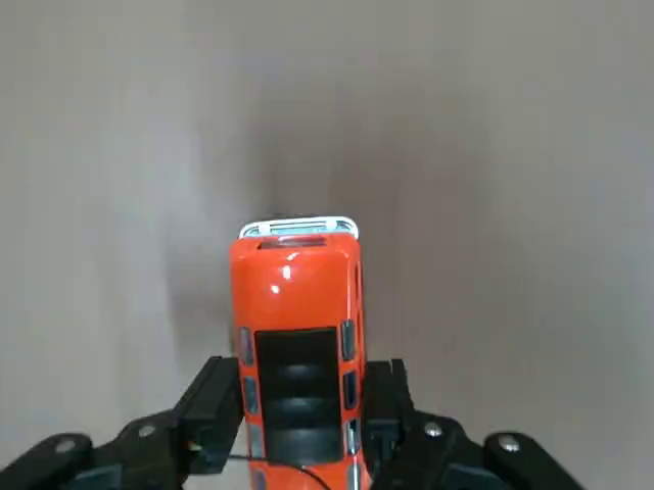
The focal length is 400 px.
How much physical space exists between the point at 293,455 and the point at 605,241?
0.18 metres

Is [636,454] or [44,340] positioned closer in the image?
[44,340]

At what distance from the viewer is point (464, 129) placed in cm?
18.2

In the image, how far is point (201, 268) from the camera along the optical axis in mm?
177

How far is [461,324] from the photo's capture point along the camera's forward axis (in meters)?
0.20

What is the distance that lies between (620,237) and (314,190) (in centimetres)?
15.8

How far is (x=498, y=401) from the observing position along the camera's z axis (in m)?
0.20

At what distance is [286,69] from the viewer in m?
0.17

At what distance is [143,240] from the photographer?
17.2 cm

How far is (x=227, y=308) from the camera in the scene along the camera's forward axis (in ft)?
0.59

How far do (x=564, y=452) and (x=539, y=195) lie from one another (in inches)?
5.61

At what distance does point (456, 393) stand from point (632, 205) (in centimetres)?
13.1

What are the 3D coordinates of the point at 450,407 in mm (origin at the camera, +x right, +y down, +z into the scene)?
(62, 82, 202)

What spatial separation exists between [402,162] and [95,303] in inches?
5.93

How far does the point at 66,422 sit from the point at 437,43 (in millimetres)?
240

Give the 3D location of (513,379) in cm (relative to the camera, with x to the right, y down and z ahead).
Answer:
(9.5, 6.8, 20.4)

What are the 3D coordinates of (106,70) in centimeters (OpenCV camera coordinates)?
(-9.1, -7.3, 16.0)

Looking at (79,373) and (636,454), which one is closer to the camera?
(79,373)

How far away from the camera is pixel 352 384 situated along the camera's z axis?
0.12m

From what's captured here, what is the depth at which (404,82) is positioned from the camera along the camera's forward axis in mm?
176
